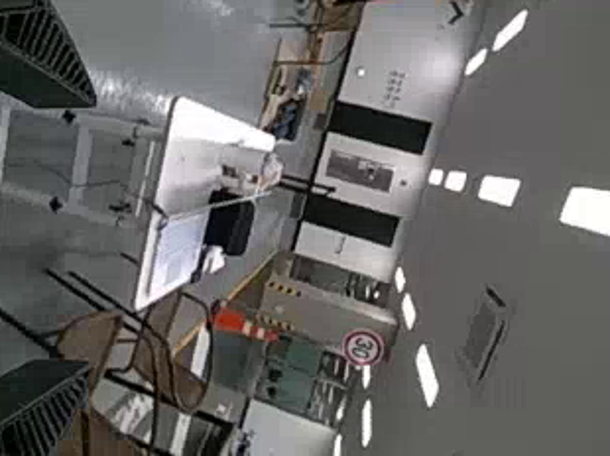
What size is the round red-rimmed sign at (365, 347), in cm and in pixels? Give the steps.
Physical size ≈ 44.0 cm
Endpoints: (343, 347), (382, 347)
Apparent size = 382 - 343 = 39 px
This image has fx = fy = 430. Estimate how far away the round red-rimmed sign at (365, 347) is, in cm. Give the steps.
Distance from the camera = focal length * physical size / apparent size = 430 * 44.0 / 39 = 485.1 cm
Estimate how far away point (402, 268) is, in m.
9.15
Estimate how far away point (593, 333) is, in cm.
246.6
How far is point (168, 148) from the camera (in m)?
1.10
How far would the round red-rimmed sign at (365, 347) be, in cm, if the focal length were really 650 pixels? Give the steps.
Distance from the camera = focal length * physical size / apparent size = 650 * 44.0 / 39 = 733.3 cm
